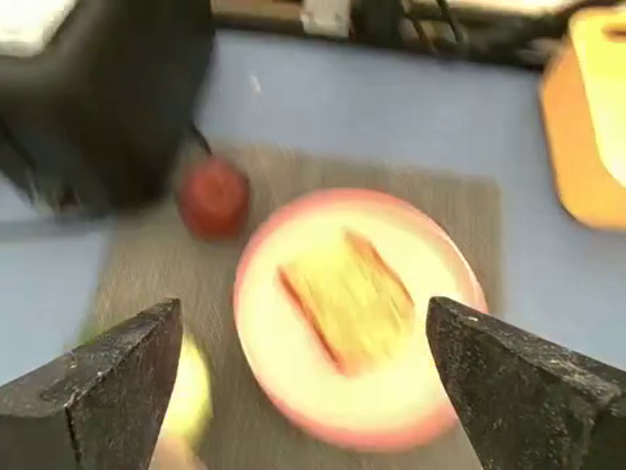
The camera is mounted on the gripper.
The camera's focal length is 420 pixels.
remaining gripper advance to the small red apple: 21.8 cm
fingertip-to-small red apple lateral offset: 5.8 cm to the left
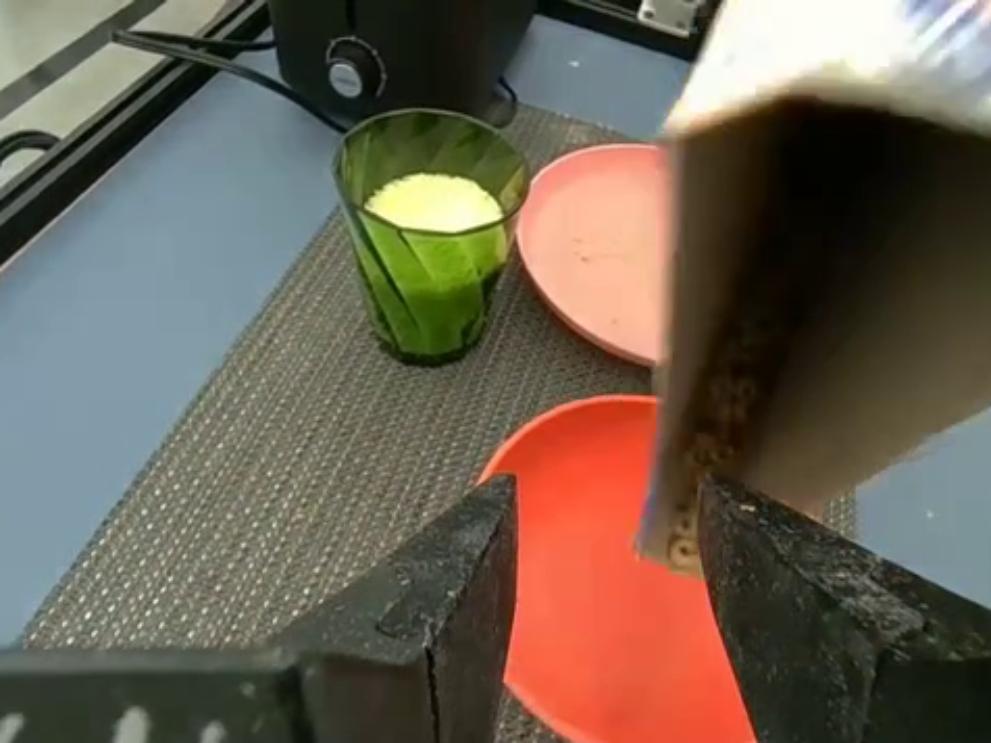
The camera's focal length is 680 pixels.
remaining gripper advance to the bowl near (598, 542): 17.9 cm
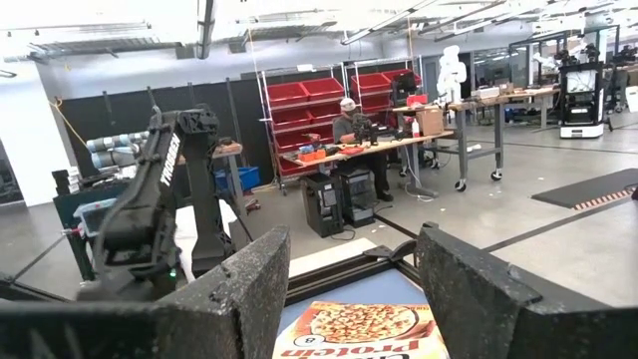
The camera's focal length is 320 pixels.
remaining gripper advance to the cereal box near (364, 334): 22.6 cm
